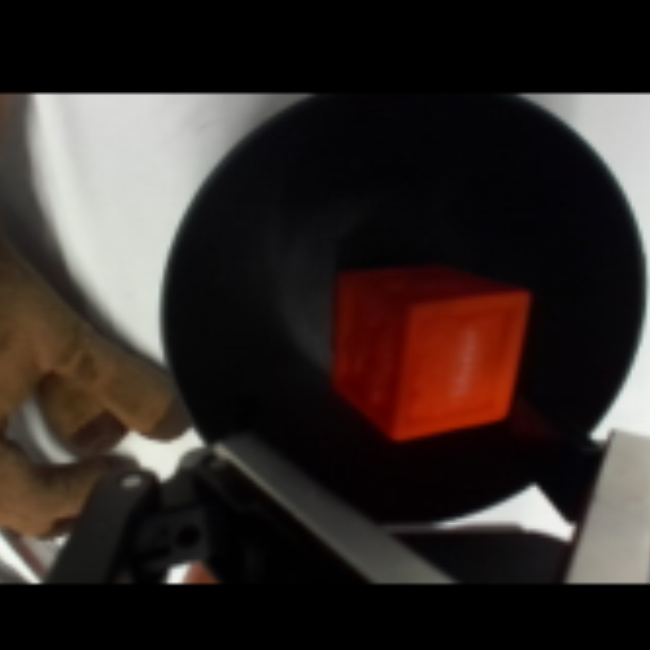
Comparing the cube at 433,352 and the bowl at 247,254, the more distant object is the bowl.
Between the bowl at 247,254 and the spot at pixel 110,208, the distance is 6.9 centimetres.
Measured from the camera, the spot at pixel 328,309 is 22.3 centimetres away.
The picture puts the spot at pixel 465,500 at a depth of 20.9 centimetres.
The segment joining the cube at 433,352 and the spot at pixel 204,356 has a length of 8.9 centimetres.
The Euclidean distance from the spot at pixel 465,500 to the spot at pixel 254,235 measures 14.8 centimetres.
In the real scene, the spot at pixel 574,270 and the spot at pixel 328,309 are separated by 10.1 centimetres, point to point.
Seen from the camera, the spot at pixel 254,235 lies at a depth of 19.9 centimetres.
